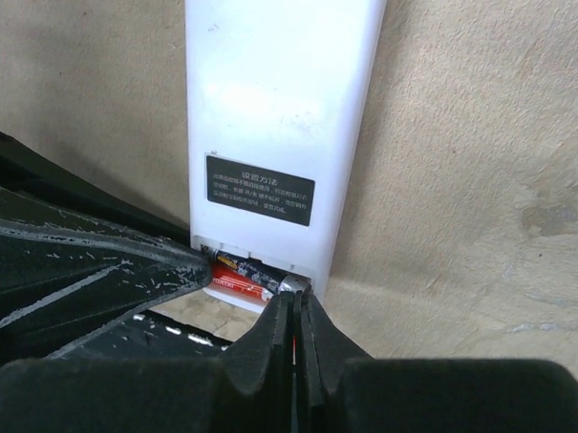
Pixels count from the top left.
Query: What is the depth value of the spot at column 294, row 178? A rough figure will do.
Result: 129 millimeters.
Query: How much distance separates the camera from the spot at column 456, row 394? A rough figure will do.
Result: 31 millimeters.
Query: how far apart the spot at column 294, row 178 and the spot at column 456, row 394
A rough figure will do.
Result: 101 millimeters.
